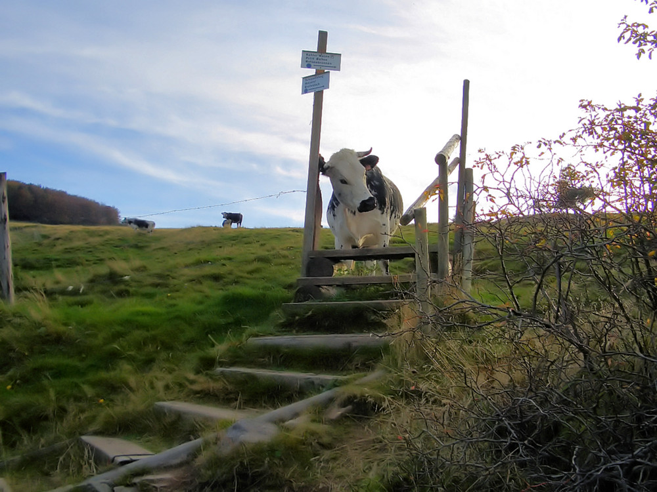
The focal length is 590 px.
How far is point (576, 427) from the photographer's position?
277 cm

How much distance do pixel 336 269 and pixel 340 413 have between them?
5120 millimetres

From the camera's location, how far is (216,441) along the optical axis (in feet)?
12.8

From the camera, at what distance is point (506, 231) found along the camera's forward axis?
309 cm

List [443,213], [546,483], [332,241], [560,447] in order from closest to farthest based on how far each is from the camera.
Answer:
[546,483], [560,447], [443,213], [332,241]

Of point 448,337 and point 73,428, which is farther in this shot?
point 73,428

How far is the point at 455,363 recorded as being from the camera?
372 cm

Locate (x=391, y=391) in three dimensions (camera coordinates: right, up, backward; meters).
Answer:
(0.44, -1.03, -4.12)

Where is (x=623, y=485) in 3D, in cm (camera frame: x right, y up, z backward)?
(107, -87, -213)

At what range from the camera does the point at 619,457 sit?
2309 millimetres

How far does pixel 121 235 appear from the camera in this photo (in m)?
18.2

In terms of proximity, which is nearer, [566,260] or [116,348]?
[566,260]

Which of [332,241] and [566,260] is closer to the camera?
[566,260]

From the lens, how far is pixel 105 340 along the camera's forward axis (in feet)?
23.4

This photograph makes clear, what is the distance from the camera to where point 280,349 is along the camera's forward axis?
571 centimetres

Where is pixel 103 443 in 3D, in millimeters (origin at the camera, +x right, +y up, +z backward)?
(-1818, -1601, -4734)

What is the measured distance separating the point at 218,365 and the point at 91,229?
15325 millimetres

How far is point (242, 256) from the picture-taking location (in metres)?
12.6

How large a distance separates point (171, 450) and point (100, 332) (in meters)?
3.64

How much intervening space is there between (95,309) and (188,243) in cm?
816

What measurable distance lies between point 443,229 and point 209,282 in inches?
201

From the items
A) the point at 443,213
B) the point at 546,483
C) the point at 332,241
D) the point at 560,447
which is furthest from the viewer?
the point at 332,241

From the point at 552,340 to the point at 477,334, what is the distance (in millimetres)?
900
